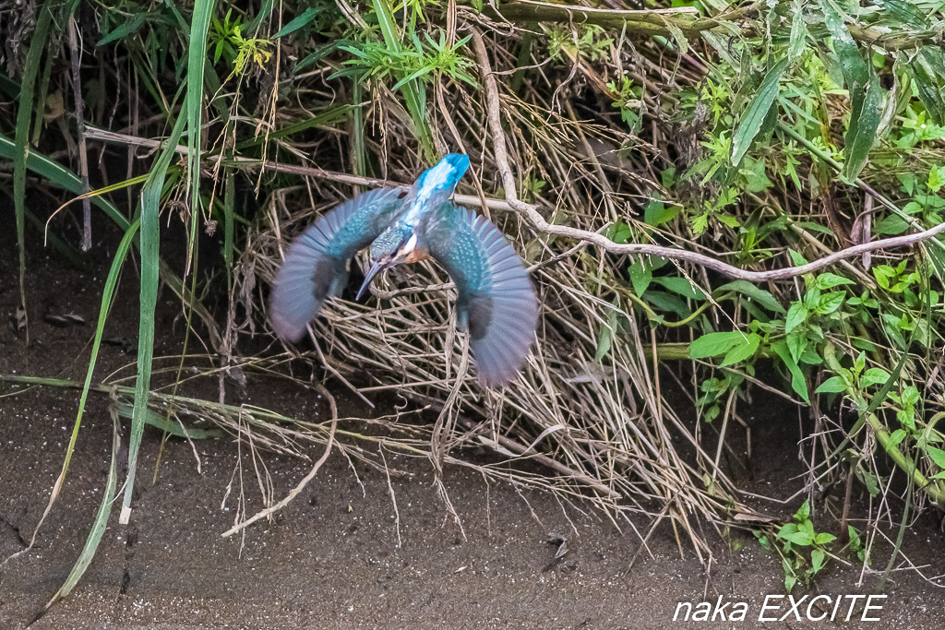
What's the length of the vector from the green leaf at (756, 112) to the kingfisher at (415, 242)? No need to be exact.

My estimate is 215 millimetres.

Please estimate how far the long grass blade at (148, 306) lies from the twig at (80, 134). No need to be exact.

My estimate is 201 millimetres.

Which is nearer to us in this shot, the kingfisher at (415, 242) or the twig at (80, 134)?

It looks like the kingfisher is nearer.

